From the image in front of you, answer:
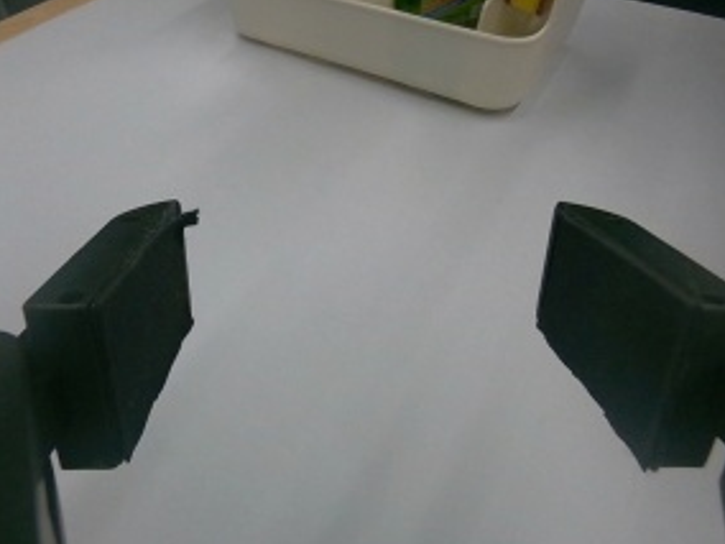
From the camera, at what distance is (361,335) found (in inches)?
9.05

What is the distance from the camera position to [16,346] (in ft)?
0.24

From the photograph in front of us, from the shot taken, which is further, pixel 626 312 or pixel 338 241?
pixel 338 241

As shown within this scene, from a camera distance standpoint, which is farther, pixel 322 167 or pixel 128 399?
pixel 322 167

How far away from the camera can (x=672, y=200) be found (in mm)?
298

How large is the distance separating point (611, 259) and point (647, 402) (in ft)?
0.07

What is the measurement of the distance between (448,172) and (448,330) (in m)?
0.11

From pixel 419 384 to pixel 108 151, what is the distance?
21.7 centimetres

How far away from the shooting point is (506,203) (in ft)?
0.95

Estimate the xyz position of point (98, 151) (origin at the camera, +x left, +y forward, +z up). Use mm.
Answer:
(149, 302, 67)

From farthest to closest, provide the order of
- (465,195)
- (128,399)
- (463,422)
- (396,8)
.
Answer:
1. (396,8)
2. (465,195)
3. (463,422)
4. (128,399)

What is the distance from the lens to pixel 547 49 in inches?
13.28

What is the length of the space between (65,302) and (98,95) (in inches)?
12.59

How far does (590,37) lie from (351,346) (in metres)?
0.33

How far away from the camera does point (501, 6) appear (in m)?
0.32

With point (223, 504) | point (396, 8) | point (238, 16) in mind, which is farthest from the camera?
point (238, 16)

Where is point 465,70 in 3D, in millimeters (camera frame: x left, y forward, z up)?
(-59, 322, 116)

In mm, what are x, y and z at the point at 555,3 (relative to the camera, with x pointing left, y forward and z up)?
(-100, 293, 140)

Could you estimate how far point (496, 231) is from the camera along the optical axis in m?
0.28

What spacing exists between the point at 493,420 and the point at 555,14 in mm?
225

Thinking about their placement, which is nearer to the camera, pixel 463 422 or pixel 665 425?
pixel 665 425

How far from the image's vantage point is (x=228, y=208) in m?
0.28

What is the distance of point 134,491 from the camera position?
0.18 metres
